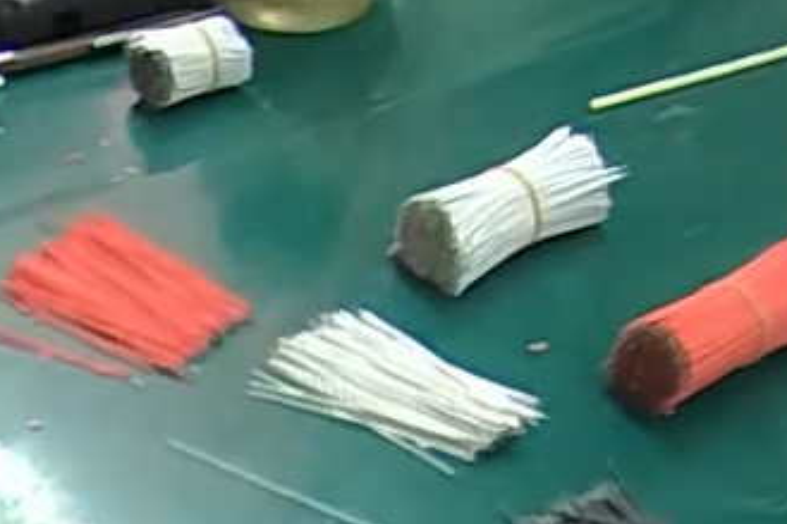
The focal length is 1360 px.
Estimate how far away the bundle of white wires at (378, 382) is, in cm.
47.0
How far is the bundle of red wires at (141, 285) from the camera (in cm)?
50.1
